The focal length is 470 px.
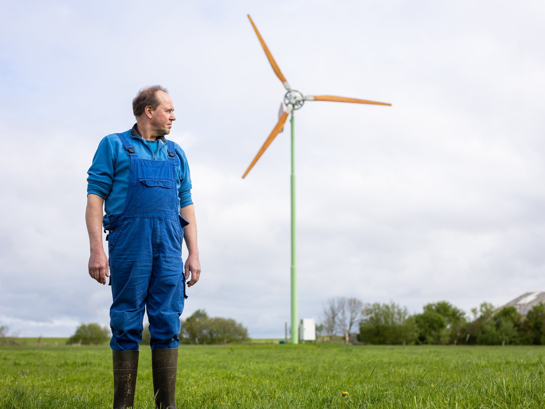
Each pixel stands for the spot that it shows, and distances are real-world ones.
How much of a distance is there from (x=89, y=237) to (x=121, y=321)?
2.19 feet

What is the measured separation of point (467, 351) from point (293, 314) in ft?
41.4

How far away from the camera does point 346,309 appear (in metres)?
62.6

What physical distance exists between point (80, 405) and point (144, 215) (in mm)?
1668

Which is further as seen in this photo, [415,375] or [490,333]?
[490,333]

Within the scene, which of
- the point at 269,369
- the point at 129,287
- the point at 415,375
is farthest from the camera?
the point at 269,369

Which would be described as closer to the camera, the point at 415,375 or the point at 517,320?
the point at 415,375

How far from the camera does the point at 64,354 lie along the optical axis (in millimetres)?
14088

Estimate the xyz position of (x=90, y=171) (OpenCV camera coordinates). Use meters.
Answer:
(-1.41, -0.26, 3.65)

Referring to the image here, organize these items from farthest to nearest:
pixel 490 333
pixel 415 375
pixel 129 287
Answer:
1. pixel 490 333
2. pixel 415 375
3. pixel 129 287

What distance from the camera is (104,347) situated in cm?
2663

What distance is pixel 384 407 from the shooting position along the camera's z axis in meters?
3.18

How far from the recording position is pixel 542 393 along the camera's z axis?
3.46 m

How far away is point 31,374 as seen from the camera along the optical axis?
23.3ft

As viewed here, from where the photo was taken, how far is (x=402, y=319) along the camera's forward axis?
63771 millimetres

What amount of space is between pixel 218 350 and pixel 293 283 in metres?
10.8

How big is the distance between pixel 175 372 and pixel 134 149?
5.76 feet

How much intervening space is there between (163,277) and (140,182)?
0.74 metres

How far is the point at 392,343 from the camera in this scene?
55.7 metres

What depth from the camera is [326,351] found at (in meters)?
15.5

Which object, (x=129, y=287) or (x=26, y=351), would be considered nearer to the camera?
(x=129, y=287)

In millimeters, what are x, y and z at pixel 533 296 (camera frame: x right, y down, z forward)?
(39327, 13804, 70650)

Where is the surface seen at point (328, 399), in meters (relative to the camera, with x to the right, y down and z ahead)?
(0.43, 1.51, 3.64)
